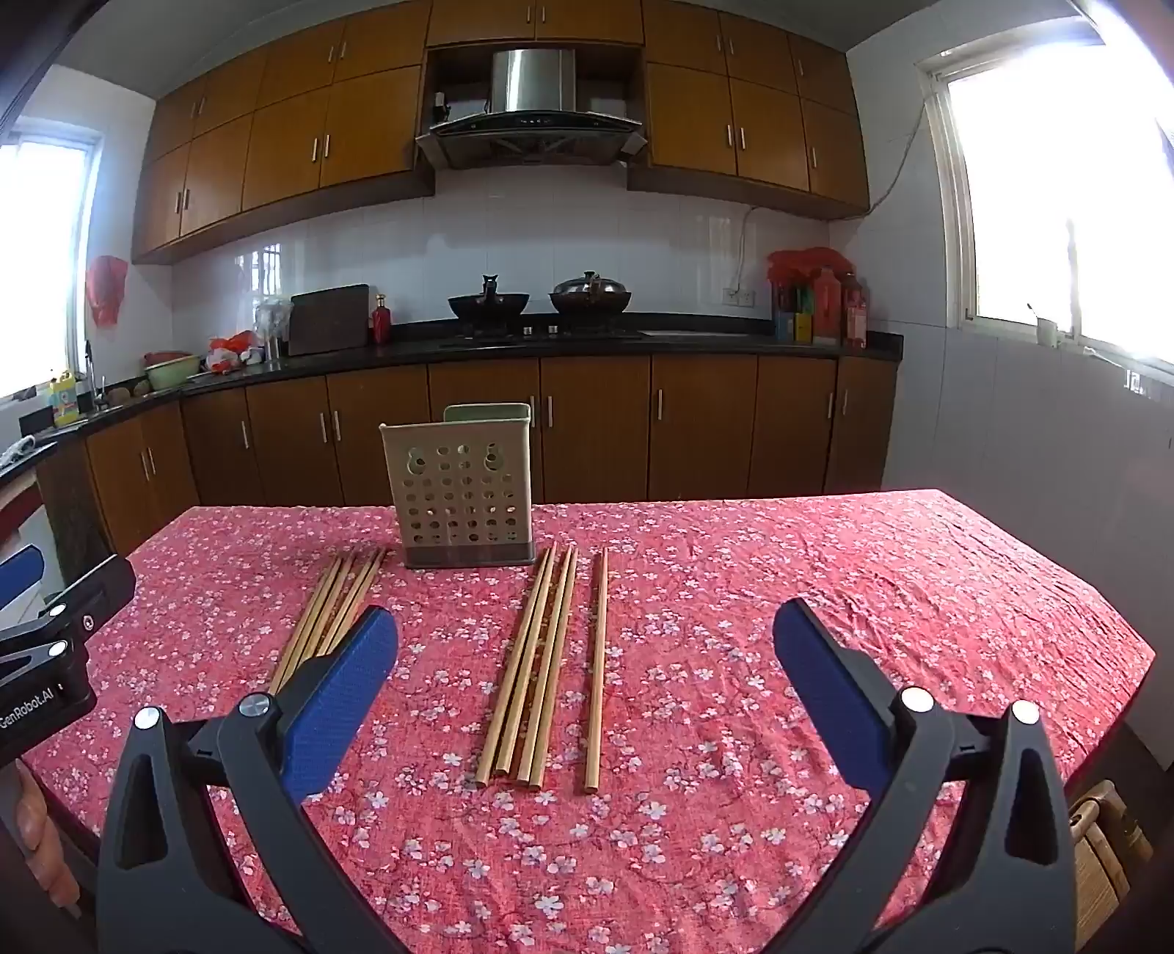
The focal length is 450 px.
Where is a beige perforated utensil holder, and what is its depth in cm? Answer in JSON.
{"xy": [458, 475], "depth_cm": 38.9}
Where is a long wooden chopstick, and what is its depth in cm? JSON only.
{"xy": [532, 601], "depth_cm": 36.3}
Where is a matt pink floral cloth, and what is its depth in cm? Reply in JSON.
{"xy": [723, 809], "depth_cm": 18.4}
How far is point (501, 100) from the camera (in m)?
1.335
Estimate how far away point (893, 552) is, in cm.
43.0
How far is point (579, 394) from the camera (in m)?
1.527
